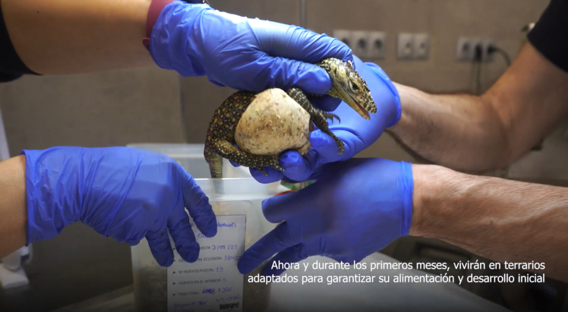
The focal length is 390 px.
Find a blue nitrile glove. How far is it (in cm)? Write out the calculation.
Pixel: (116, 198)
Opposite edges: (25, 179), (215, 218)
Apparent span = √((215 - 25)² + (218 - 179)²) = 194 px
Real span ≈ 17.5 cm
Depth = focal length × real span / apparent span = 390 × 17.5 / 194 = 35.2 cm
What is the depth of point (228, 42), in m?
0.358
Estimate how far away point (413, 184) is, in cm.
39.7
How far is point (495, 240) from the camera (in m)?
0.378
